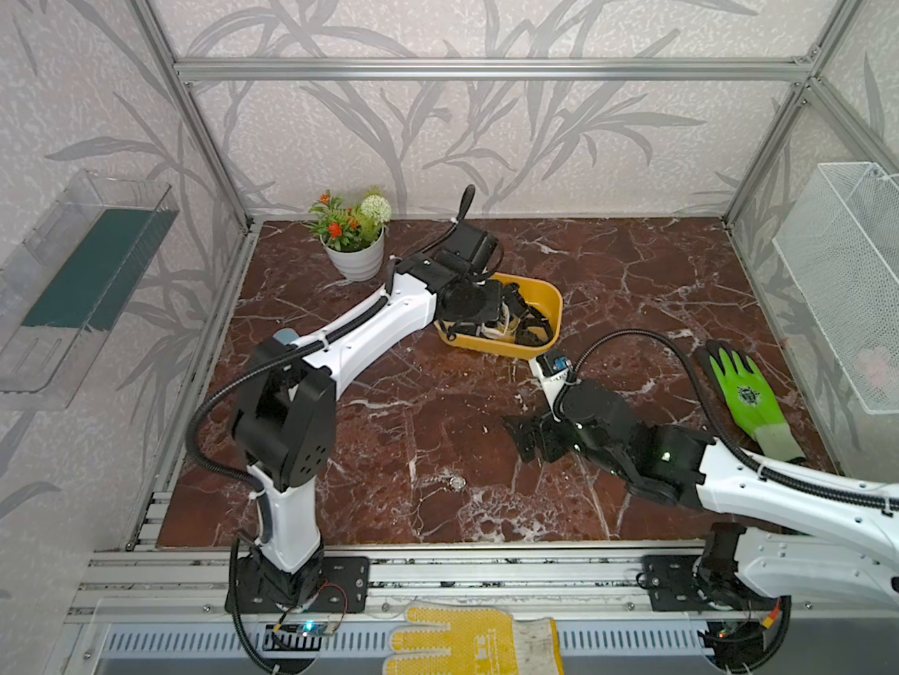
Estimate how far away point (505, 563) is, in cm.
78.3
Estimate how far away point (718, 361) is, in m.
0.967
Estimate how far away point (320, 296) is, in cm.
109.4
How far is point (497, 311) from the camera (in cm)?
79.0
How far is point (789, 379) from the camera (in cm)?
96.8
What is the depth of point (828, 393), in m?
0.958
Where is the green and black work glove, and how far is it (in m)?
(748, 394), 0.923 m
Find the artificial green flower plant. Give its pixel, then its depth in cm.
(343, 227), 100.5 cm
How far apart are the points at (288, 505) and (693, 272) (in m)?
0.937
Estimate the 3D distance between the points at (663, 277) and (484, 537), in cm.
64.5
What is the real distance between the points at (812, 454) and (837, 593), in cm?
39.5
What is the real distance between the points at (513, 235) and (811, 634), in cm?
84.5
